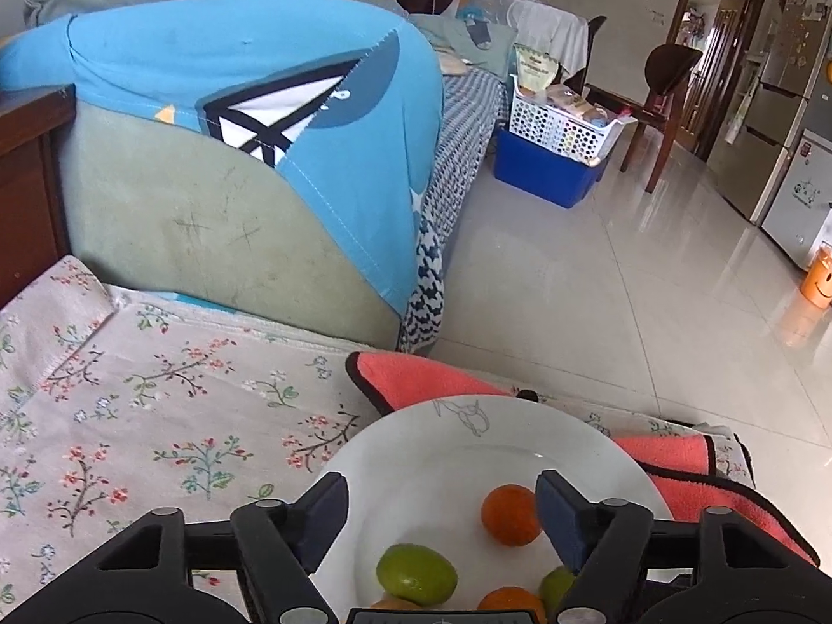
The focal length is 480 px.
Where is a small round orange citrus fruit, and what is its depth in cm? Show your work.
Position in the image: (511, 515)
Opposite edges: (502, 485), (516, 547)
Apparent size = √((516 − 502)² + (547 − 485)²) = 64 px
Actual size ≈ 3.3 cm
Distance = focal length × actual size / apparent size = 480 × 3.3 / 64 = 24.8 cm
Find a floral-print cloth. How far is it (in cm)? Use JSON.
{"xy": [126, 412], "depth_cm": 25.1}
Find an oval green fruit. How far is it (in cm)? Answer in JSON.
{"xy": [417, 574], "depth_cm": 19.1}
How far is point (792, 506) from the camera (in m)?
0.76
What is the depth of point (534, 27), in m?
1.79
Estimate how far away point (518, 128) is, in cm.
151.7
